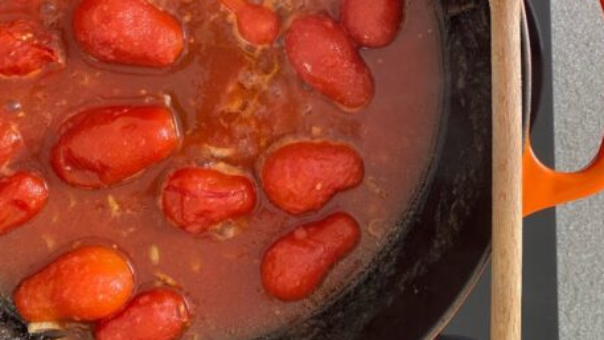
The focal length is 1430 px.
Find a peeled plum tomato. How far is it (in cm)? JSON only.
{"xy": [114, 143], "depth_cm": 61.4}
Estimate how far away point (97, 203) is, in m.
0.637
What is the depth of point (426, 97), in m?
0.655
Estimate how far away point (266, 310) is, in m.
0.642
